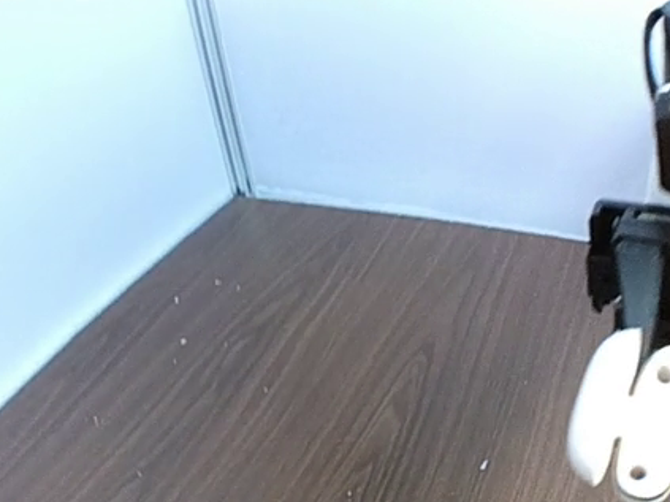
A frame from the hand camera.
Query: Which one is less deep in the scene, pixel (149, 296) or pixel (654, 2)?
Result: Pixel (654, 2).
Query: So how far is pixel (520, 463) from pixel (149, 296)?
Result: 19.8 in.
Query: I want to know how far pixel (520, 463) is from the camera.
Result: 15.6 in.
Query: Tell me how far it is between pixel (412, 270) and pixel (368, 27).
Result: 13.5 in.
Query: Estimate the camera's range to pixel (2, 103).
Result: 20.9 in.
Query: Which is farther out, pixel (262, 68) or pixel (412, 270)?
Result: Pixel (262, 68).
